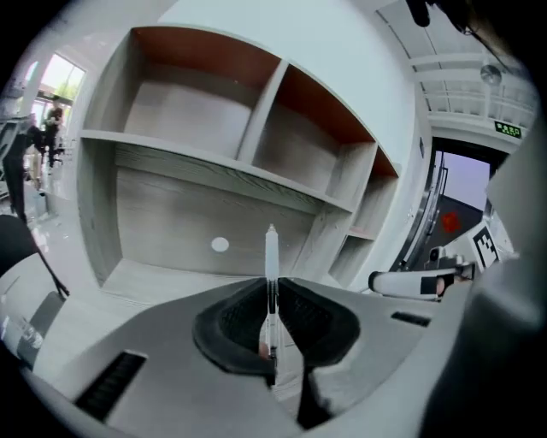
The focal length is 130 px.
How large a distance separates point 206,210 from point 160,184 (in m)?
0.13

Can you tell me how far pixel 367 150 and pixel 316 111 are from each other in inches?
7.17

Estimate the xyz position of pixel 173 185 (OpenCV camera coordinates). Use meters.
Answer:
(-0.236, -0.077, 0.261)

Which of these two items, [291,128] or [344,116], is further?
[291,128]

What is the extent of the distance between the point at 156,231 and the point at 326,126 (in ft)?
1.85

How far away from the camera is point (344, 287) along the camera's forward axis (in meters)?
0.52

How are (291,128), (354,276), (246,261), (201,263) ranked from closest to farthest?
(291,128) → (201,263) → (246,261) → (354,276)

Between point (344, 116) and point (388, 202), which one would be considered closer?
point (344, 116)

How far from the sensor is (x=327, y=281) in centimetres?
54.4

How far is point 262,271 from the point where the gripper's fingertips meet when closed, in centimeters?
37.9

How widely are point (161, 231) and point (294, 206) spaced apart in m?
0.39

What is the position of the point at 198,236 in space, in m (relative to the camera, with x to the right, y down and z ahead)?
(-0.205, 0.055, 0.330)

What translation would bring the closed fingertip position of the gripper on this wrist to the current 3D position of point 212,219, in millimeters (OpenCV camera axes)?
(-168, -47, 218)

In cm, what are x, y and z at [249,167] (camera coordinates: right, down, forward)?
(-3.5, -7.7, 19.0)

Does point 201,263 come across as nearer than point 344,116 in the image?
No

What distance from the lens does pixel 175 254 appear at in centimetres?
32.1

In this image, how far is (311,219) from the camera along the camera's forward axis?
44.6 cm

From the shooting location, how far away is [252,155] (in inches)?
7.24

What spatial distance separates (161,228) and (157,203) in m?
0.07

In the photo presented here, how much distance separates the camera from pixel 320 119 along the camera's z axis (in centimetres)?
29.4

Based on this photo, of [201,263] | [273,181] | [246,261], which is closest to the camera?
[273,181]

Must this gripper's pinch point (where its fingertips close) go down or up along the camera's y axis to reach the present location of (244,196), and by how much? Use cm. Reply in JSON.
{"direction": "up", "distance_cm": 10.9}

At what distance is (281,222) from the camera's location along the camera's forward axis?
1.338ft

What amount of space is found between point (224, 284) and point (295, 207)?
32.9 centimetres

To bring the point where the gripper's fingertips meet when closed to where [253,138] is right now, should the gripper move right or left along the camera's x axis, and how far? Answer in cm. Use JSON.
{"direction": "left", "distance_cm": 3.6}

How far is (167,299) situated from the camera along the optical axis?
234mm

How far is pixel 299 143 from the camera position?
0.34 m
